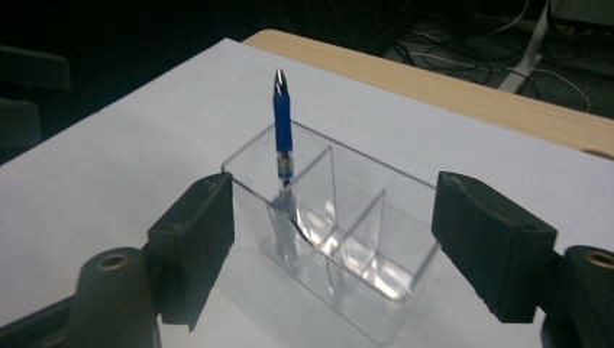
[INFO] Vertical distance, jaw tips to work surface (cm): 15.1
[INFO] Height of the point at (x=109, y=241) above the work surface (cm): 0.0
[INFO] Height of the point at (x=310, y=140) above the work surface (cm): 9.6
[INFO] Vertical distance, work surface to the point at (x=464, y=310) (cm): 0.0
